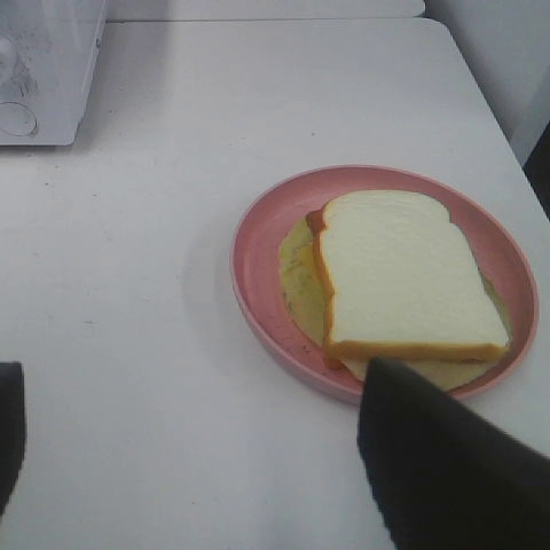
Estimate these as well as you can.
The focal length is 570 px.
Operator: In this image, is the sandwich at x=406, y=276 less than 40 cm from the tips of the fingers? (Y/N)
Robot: Y
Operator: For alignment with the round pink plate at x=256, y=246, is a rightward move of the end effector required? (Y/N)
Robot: Y
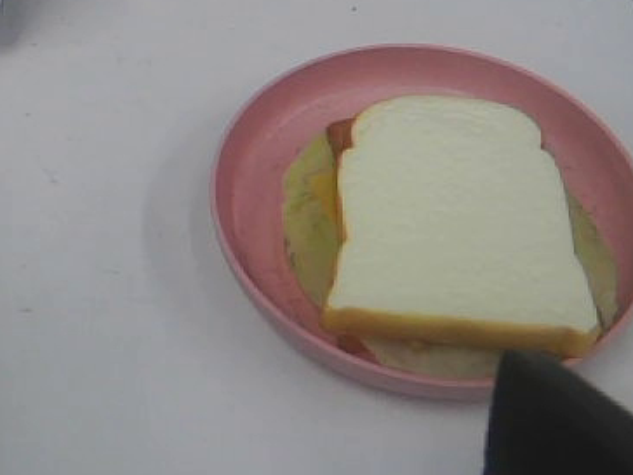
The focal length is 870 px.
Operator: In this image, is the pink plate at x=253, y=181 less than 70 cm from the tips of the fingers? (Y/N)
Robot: Y
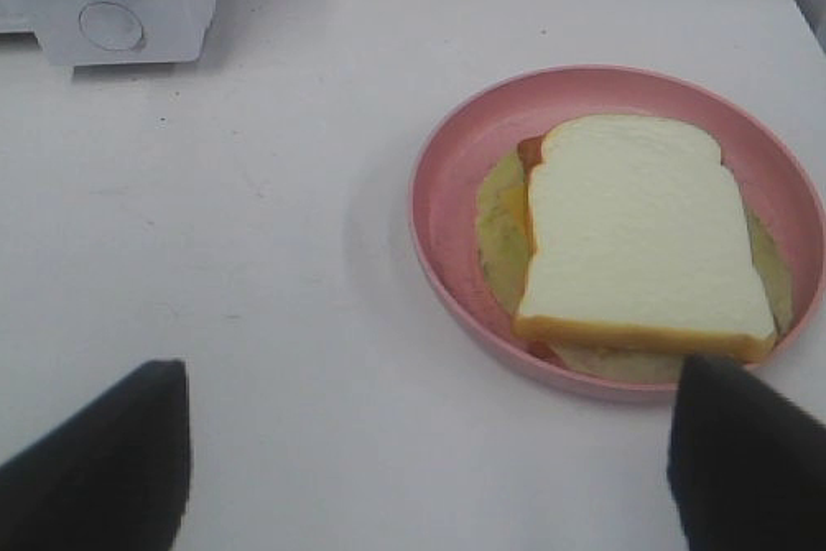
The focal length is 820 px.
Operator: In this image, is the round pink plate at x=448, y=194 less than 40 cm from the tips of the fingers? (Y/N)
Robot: Y
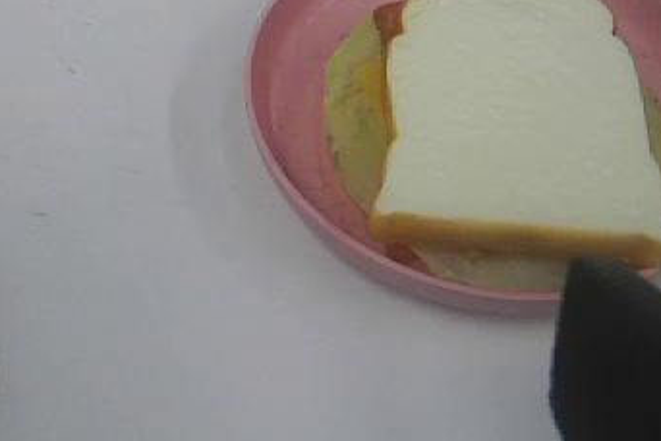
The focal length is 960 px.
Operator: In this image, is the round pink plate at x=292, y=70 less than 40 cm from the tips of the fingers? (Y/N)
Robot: Y
